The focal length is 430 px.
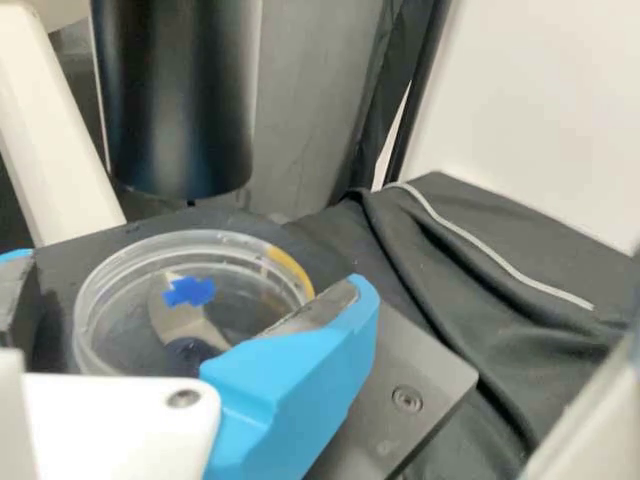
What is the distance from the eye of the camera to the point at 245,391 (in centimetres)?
7.0

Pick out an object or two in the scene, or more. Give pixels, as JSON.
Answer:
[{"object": "dark microscope stage", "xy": [425, 375]}]

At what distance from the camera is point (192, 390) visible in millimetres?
67

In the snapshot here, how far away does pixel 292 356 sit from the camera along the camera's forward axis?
8.0 cm

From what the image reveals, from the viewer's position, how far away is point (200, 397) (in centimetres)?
6.6

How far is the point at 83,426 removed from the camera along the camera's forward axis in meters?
0.058

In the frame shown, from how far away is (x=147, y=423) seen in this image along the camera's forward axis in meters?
0.060
